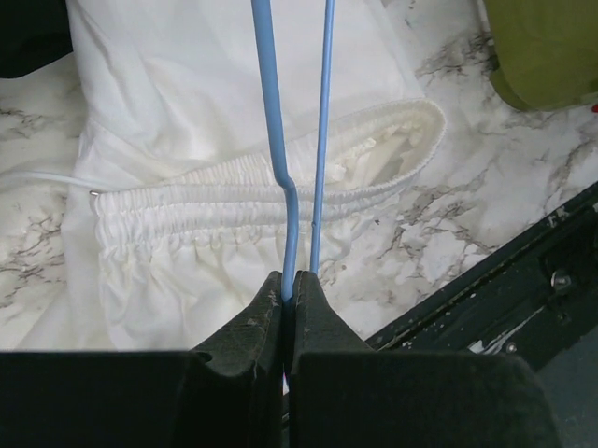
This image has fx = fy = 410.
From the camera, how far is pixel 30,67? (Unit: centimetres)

Close to 29 centimetres.

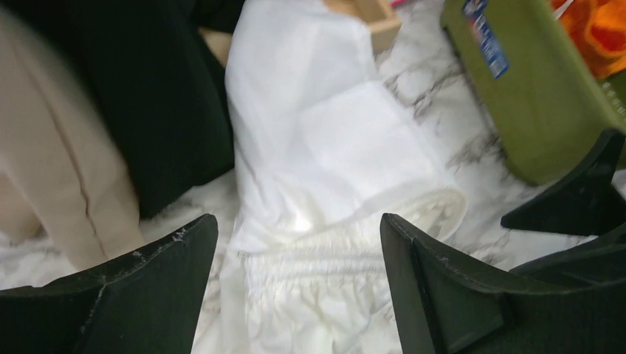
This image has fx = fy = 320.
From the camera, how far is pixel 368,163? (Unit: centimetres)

Close to 43 centimetres.

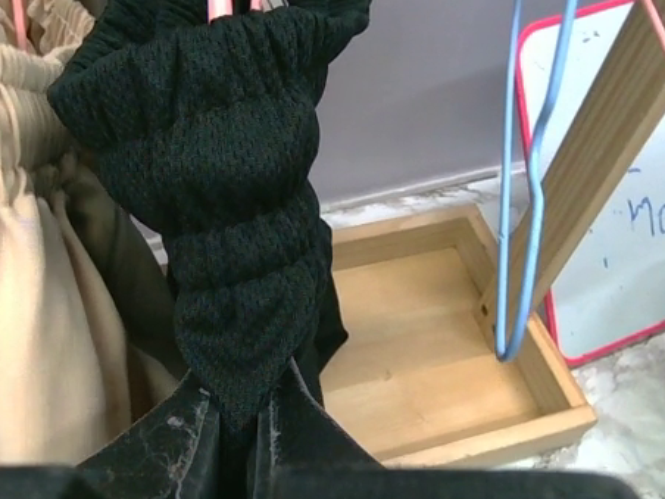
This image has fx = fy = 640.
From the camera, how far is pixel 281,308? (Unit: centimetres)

Close to 11 centimetres.

